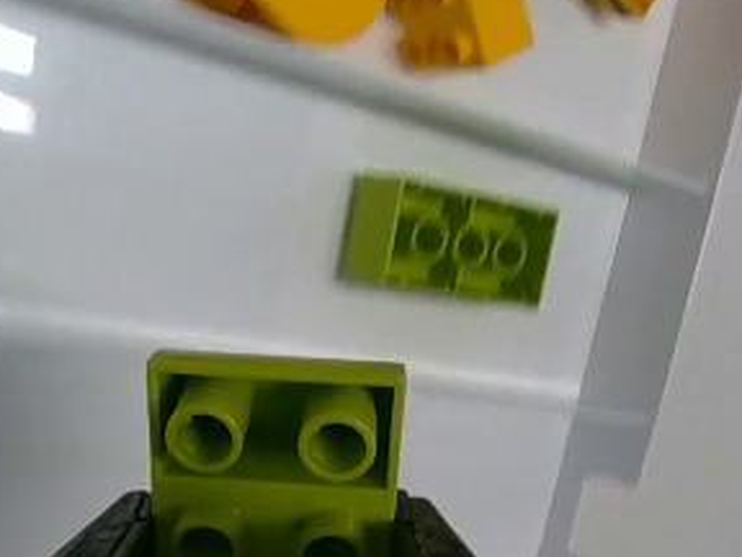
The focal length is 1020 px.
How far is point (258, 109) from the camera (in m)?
0.276
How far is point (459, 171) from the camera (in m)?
0.318
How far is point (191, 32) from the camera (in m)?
0.259
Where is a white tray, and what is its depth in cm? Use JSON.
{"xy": [24, 266], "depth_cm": 25.1}
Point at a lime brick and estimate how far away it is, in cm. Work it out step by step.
Pixel: (276, 452)
Edge pixels: (153, 511), (390, 524)
Apparent size = sqrt((390 - 153)**2 + (524 - 511)**2) = 237 px
True size ~ 3.1 cm
Depth = focal length * true size / apparent size = 1020 * 3.1 / 237 = 13.3 cm
